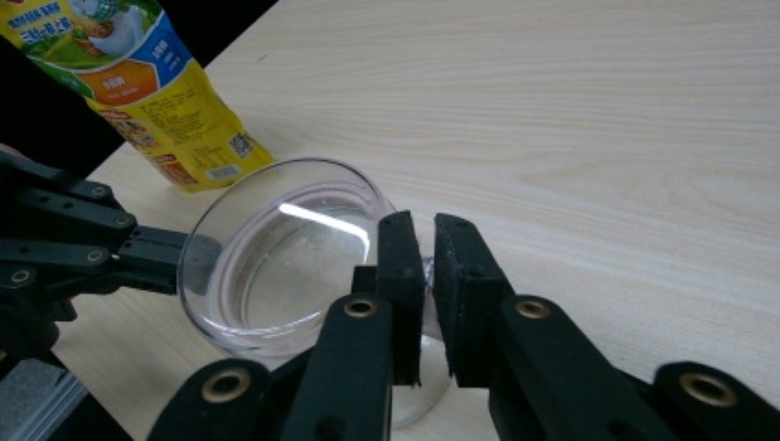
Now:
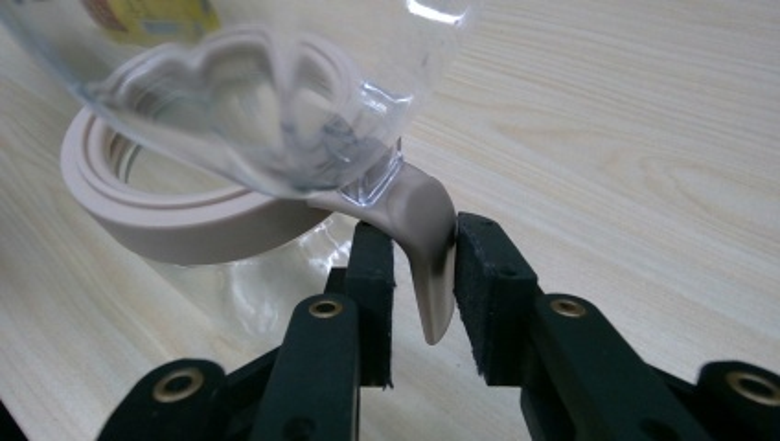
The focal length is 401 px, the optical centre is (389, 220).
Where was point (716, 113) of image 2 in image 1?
[727, 112]
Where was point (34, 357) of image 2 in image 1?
out of view
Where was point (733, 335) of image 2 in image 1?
out of view
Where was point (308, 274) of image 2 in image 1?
hidden
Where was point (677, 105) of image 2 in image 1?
[687, 114]
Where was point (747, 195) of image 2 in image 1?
[777, 189]
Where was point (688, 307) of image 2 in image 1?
[739, 315]
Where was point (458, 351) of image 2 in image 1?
hidden
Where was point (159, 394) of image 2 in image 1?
on the gripper
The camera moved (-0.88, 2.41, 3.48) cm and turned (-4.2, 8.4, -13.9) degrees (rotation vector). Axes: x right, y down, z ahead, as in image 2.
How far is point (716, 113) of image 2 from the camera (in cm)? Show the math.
Same point in image 1: (727, 112)
Lens distortion: small
With the camera's turn undone = (727, 112) rotated by (4.2, -8.4, 13.9) degrees = (658, 164)
Parallax in x = 658 − 716 = -58 px
Pixels from centre = 658 − 389 = 269 px
Depth = (focal length × move right − pixels from centre × move ahead) ÷ parallax = (401 × (-0.88) − 269 × 3.48) ÷ (-58) = (-352.88 − 936.12) ÷ (-58) = -1289 ÷ (-58) = 22.2 cm
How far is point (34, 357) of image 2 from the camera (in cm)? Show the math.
Same point in image 1: out of view, so can't triangulate
Depth ≈ 16.7 cm
